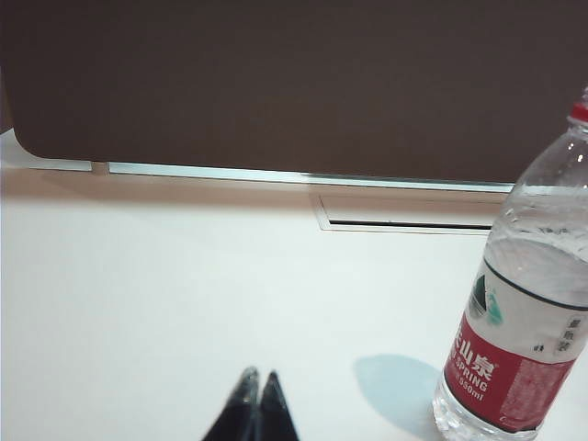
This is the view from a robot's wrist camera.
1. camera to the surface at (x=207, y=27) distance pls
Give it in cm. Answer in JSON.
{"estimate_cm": 52.4}
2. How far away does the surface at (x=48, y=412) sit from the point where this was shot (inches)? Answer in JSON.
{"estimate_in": 10.3}
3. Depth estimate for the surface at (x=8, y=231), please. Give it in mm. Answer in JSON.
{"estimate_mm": 449}
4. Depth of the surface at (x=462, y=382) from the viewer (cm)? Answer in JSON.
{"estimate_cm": 25.1}
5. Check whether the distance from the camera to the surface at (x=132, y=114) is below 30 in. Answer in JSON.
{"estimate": true}
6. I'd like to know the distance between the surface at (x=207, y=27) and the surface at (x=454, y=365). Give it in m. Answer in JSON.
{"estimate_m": 0.475}
